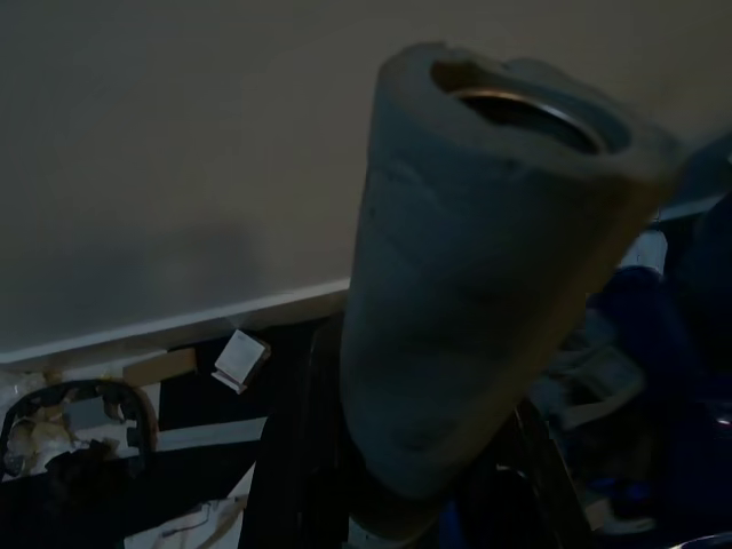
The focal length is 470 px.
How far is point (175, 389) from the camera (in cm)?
71.4
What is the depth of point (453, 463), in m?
0.065
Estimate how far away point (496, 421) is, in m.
0.062
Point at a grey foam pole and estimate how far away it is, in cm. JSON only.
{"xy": [426, 371], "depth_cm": 5.5}
